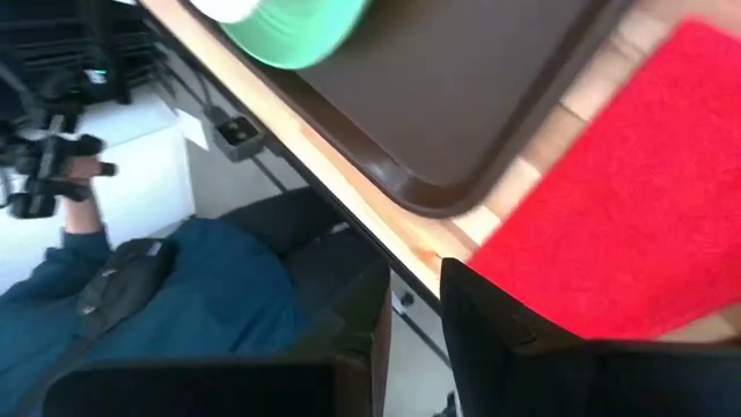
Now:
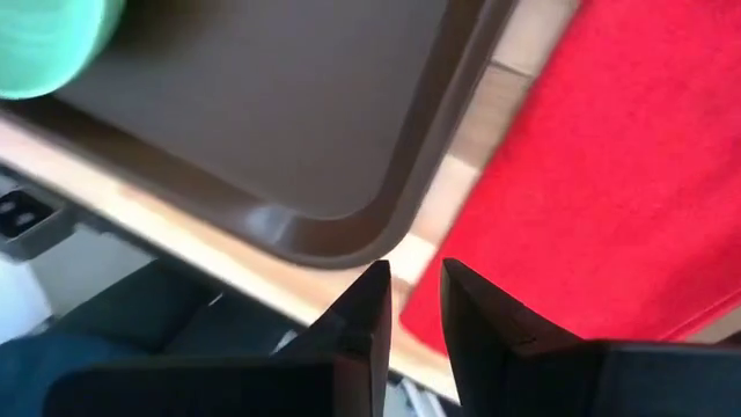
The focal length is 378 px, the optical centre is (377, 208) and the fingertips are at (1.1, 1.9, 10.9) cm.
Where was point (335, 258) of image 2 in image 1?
[427, 208]
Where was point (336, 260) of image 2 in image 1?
[428, 209]
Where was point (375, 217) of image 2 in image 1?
[460, 190]
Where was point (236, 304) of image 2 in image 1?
[356, 231]
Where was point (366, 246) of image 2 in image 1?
[449, 207]
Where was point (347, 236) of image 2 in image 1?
[439, 197]
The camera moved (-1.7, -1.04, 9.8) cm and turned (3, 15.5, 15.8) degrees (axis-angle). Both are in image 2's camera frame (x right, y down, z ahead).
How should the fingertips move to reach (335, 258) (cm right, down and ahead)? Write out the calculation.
In image 1: (427, 208)
Lens distortion: small
Without the rotation = (427, 208) rotated by (-3, -15.5, -15.8) degrees = (326, 228)
Disparity in y = 228 - 258 = -30 px
Pixels from centre = 228 - 208 = 20 px
Depth = (focal length · move down - pixels from centre · move ahead) / disparity = (378 · (-1.04) - 20 · 9.8) / (-30) = (-393.12 - 196) / (-30) = -589.12 / (-30) = 19.6 cm
Right of the camera = (x - centre x) · depth / focal length = (335 - 377) · 19.6 / 378 = -2.2 cm
Down from the camera = (y - centre y) · depth / focal length = (258 - 208) · 19.6 / 378 = 2.6 cm
Offset = (right, down, depth) - fingertips = (-2.2, 2.6, 19.6) - (1.1, 1.9, 10.9) = (-3.3, 0.7, 8.7) cm
Is that point where the fingertips would close? no
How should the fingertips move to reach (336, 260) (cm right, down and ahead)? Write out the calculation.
In image 1: (428, 209)
Lens distortion: small
Without the rotation = (428, 209) rotated by (-3, -15.5, -15.8) degrees = (327, 229)
Disparity in y = 229 - 260 = -31 px
Pixels from centre = 229 - 208 = 21 px
Depth = (focal length · move down - pixels from centre · move ahead) / disparity = (378 · (-1.04) - 21 · 9.8) / (-31) = (-393.12 - 205.8) / (-31) = -598.92 / (-31) = 19.3 cm
Right of the camera = (x - centre x) · depth / focal length = (336 - 377) · 19.3 / 378 = -2.1 cm
Down from the camera = (y - centre y) · depth / focal length = (260 - 208) · 19.3 / 378 = 2.7 cm
Offset = (right, down, depth) - fingertips = (-2.1, 2.7, 19.3) - (1.1, 1.9, 10.9) = (-3.2, 0.8, 8.4) cm
Is that point where the fingertips would close? no
